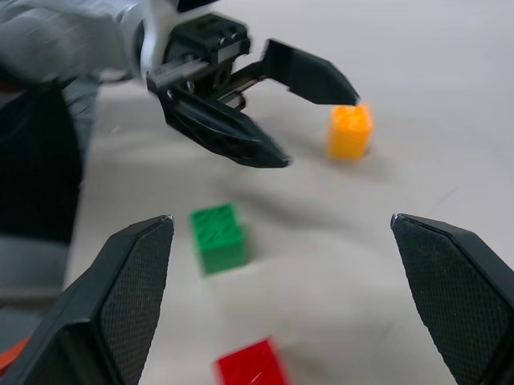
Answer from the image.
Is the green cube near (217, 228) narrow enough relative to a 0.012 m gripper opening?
No.
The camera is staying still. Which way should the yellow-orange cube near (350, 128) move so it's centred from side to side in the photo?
left
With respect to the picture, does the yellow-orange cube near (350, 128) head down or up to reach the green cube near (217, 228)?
down
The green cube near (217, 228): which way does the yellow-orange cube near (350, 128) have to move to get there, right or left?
left
